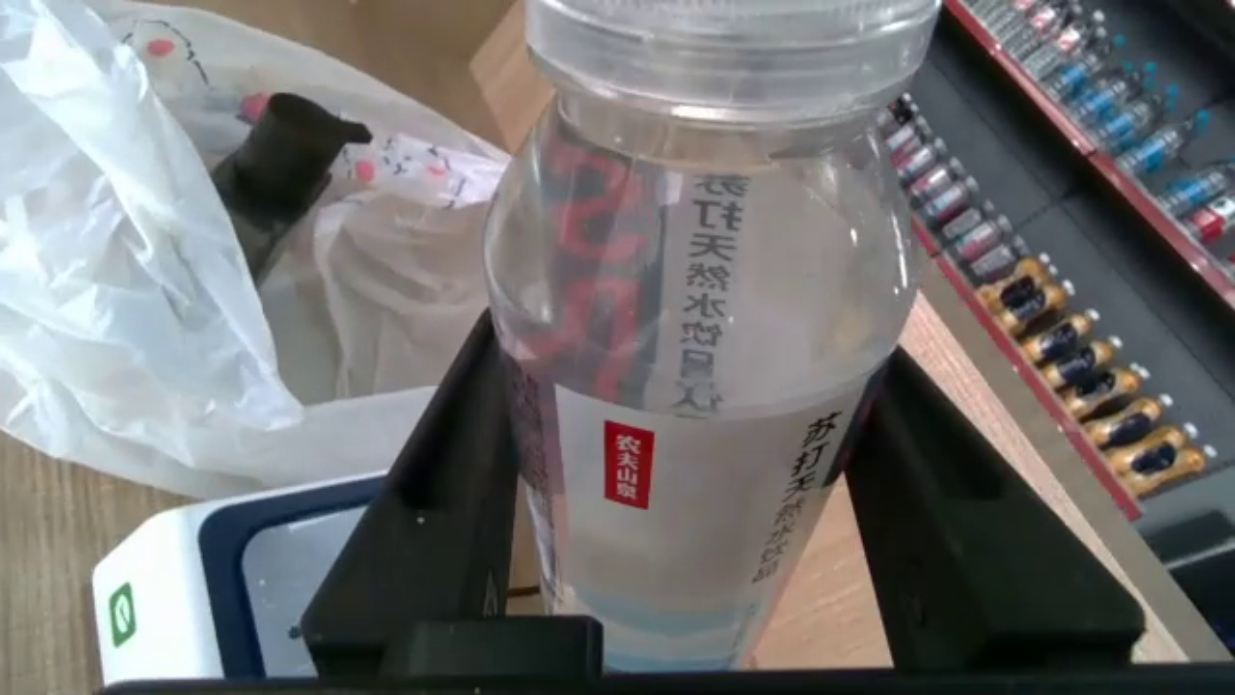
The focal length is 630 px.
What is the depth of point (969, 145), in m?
2.01
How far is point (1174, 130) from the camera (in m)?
1.55
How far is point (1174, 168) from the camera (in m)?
1.55
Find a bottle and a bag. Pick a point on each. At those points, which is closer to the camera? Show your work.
Bottle: at (697, 224), depth ~ 7.2 cm
Bag: at (217, 389), depth ~ 22.4 cm
Depths: 7.2 < 22.4
Answer: bottle
